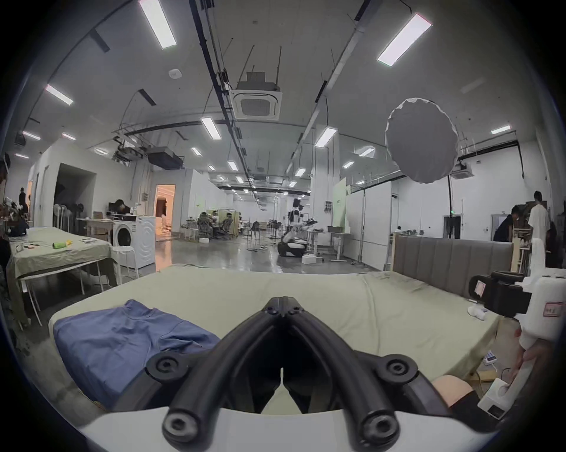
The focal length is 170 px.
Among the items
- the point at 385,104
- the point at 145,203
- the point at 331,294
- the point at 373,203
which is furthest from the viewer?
the point at 145,203

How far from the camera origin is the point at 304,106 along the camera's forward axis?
5.227 metres

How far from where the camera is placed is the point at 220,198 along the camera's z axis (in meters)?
8.402

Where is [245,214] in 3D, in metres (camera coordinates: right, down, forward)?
(-1.918, -0.654, 8.459)

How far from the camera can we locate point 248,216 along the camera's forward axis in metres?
8.457

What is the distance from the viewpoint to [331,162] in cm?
660.4

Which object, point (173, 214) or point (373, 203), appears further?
point (173, 214)

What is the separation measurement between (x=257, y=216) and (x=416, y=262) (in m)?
7.823

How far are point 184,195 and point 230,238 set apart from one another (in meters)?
2.883

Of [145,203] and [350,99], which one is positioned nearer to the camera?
[350,99]

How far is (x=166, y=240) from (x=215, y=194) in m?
3.818

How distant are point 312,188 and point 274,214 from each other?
2638 mm

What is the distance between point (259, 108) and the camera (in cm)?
297.1

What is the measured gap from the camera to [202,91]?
4.003 metres

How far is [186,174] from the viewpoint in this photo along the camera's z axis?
6.548 m

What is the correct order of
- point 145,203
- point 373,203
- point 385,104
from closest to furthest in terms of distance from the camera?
point 373,203 → point 385,104 → point 145,203

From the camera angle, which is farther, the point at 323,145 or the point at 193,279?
the point at 323,145

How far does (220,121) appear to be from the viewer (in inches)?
156.44

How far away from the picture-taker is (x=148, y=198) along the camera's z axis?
627.7 centimetres

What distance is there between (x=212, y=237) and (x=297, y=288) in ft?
21.940

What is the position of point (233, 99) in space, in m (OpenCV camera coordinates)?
(-1.007, -2.576, 2.644)

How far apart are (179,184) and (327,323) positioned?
8.007 metres

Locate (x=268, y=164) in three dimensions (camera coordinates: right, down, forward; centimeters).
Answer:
(-86.3, -360.1, 924.4)
